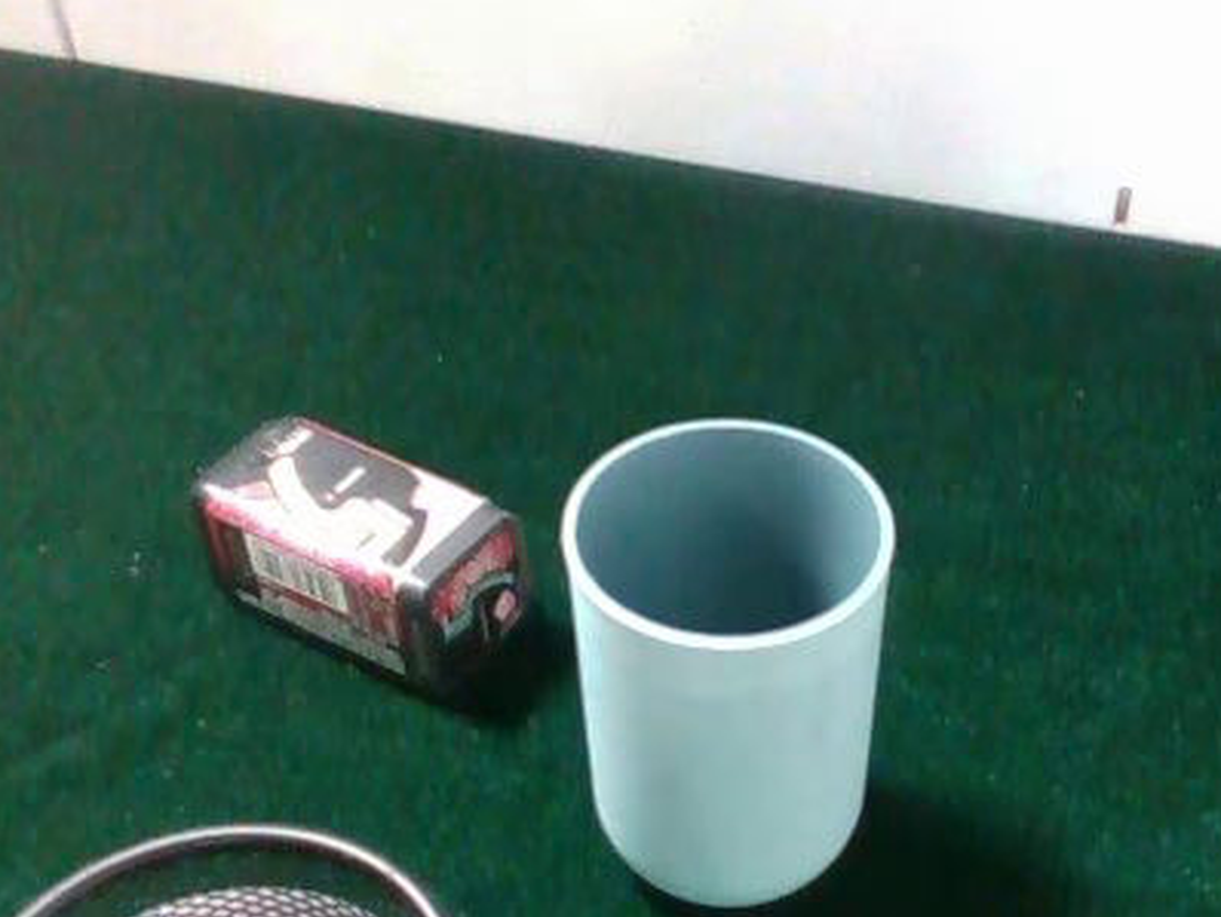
The maximum extent of the box at pixel (369,553) is roughly nine centimetres.
The width across the box at pixel (369,553) works out to five centimetres.
The depth of the box at pixel (369,553) is forty-eight centimetres.
